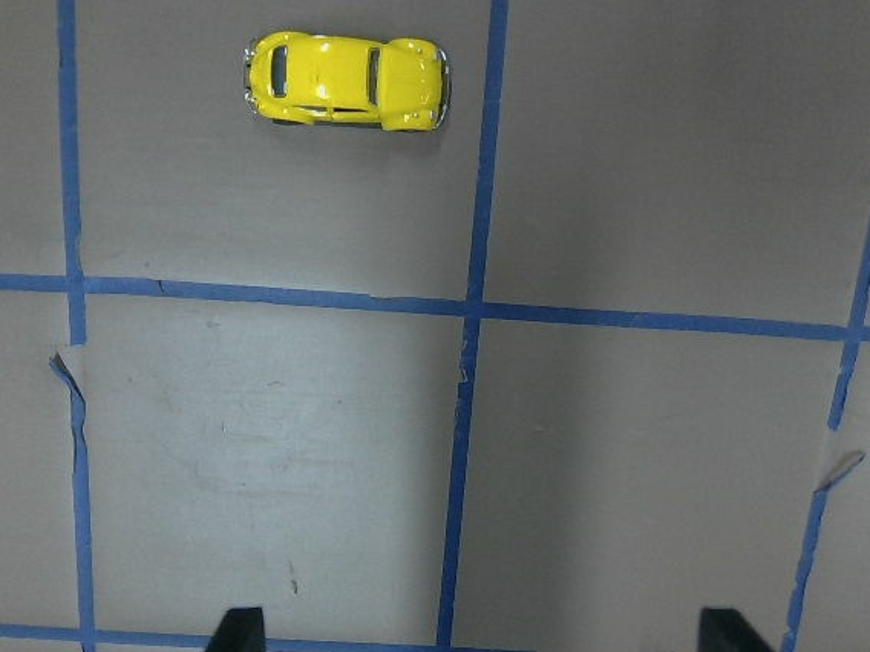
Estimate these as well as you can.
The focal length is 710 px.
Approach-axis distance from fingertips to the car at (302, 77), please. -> 23.9 cm
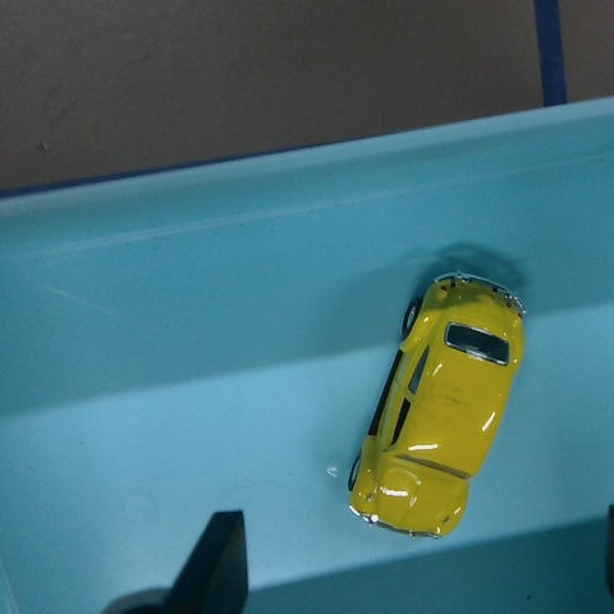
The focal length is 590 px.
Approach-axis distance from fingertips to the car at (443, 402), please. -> 5.4 cm
